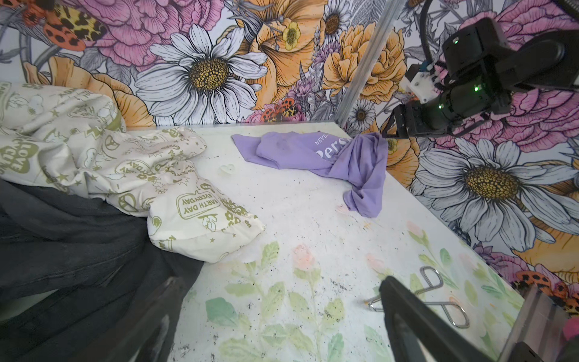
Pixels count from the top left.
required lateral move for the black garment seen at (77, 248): left
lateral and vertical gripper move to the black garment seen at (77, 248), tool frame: left: 9 inches, down: 3 inches
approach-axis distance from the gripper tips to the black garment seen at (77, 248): 4 inches
